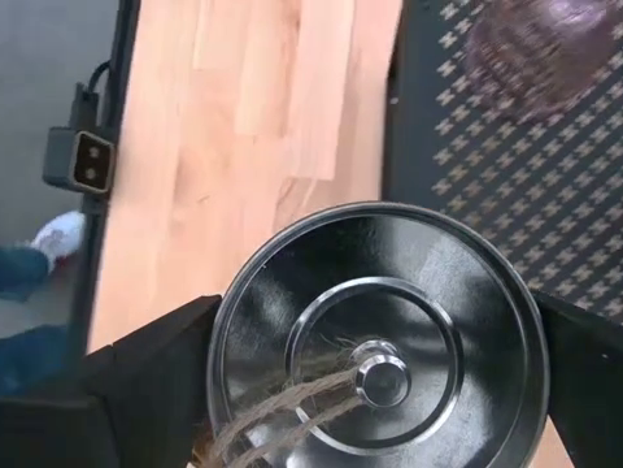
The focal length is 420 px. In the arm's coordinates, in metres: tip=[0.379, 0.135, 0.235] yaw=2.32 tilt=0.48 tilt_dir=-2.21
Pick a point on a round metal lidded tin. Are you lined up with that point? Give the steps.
Round metal lidded tin: at (374, 339)
Spot straight below the gripper: (371, 309)
Offset right in the image ~ 0.001 m
Offset up in the image ~ -0.006 m
Image right, in the arm's axes = (cos(yaw), sin(yaw)) = (cos(2.32), sin(2.32)) = (-0.681, 0.732)
Image up, in the arm's axes = (-sin(yaw), cos(yaw)) = (-0.732, -0.681)
Move = offset right * image right + offset up * image up = 0.001 * (-0.681, 0.732) + (-0.006) * (-0.732, -0.681) = (0.004, 0.005) m
New position = tip + move = (0.379, 0.135) + (0.004, 0.005) = (0.383, 0.140) m
Distance to move = sqrt(0.004**2 + 0.005**2) = 0.006 m
Lined up (within 0.02 m)? 0.006 < 0.02, so yes
